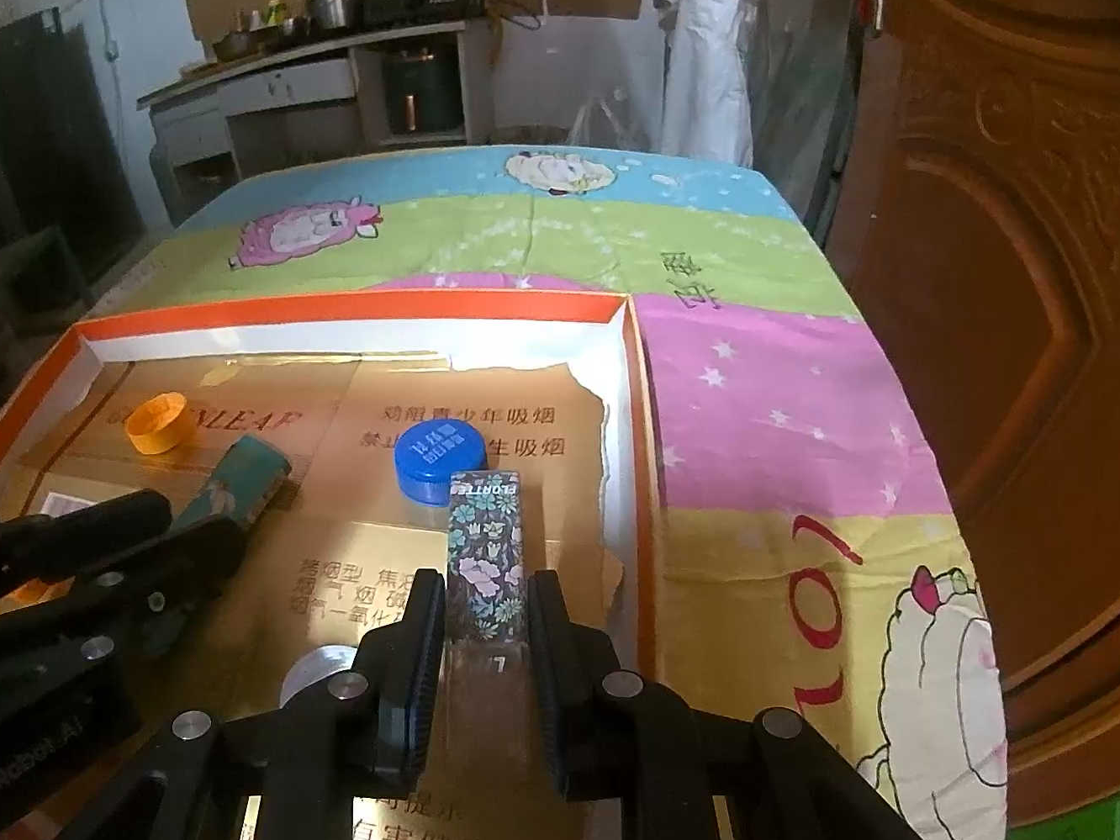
How far into the scene is the dark floral slim box, counting from the camera in centimeters?
=> I'd say 12.8 cm.
Any idea how wide the dark floral slim box is in centimeters?
=> It's about 1.9 cm across.
